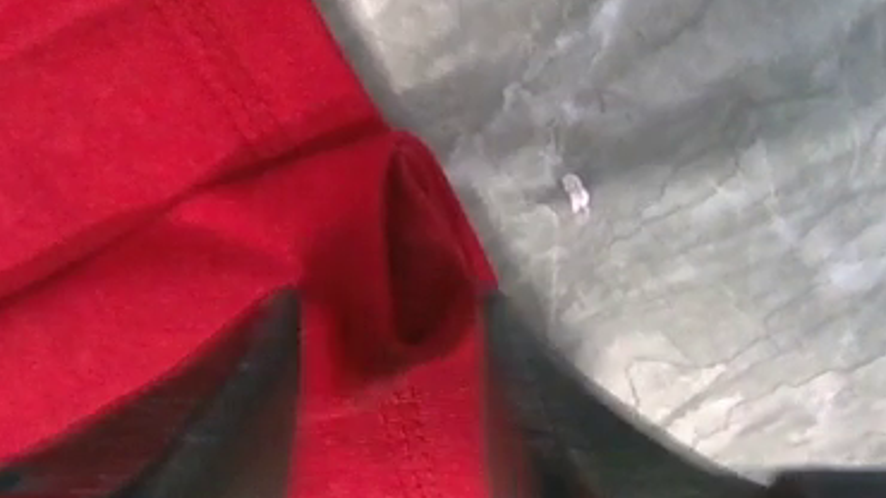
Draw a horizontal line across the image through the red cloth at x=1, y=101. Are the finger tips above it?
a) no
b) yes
a)
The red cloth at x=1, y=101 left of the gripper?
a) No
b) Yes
b)
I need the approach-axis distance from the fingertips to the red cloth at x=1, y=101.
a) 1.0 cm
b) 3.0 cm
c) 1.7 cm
b)
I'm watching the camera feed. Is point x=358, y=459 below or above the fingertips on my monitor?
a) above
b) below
b)
